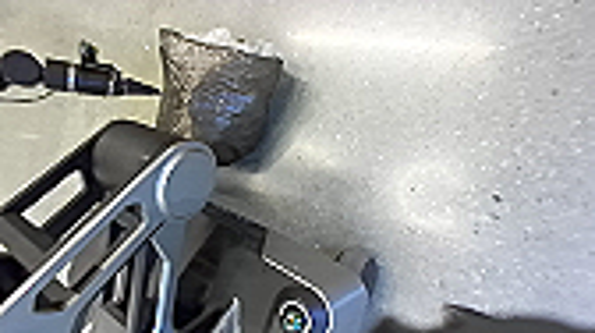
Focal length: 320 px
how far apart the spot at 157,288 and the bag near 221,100 417 mm.
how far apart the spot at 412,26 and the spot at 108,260 727 mm.
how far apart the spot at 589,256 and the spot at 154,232 696 mm.
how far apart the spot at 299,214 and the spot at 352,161 188 mm.
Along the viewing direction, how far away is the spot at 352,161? 751 mm.
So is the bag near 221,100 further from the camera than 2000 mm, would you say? No.
